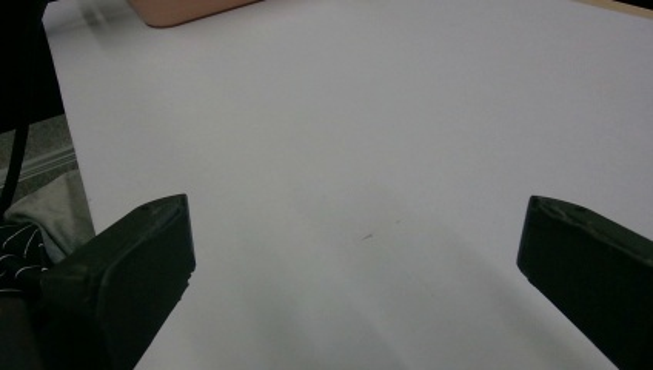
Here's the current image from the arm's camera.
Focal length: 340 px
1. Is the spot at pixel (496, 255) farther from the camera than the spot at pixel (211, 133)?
No
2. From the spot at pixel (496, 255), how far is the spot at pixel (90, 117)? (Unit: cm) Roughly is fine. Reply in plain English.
The spot at pixel (496, 255) and the spot at pixel (90, 117) sit about 30 cm from each other.
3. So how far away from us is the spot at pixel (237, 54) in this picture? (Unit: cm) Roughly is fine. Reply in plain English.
The range from the camera to the spot at pixel (237, 54) is 32 cm.
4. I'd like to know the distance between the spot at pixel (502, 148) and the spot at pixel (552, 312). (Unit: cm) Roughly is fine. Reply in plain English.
The distance of the spot at pixel (502, 148) from the spot at pixel (552, 312) is about 11 cm.
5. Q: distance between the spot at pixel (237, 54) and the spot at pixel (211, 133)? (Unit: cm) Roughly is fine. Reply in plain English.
The spot at pixel (237, 54) and the spot at pixel (211, 133) are 12 cm apart.
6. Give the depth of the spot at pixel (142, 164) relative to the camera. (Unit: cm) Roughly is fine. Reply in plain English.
The camera depth at the spot at pixel (142, 164) is 22 cm.
